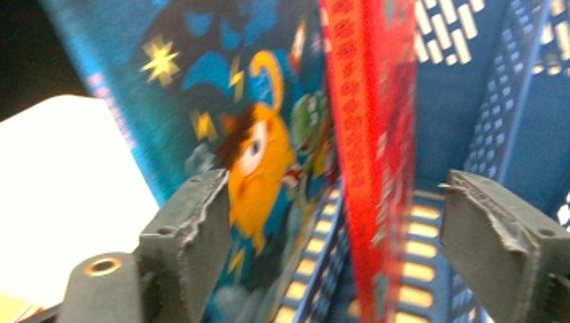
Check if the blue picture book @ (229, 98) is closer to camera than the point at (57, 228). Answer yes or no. yes
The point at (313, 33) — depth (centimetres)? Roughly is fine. 28 centimetres
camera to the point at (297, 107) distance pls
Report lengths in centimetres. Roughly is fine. 26 centimetres
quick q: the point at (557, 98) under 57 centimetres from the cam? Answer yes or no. yes
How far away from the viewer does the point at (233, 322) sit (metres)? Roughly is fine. 0.20 metres
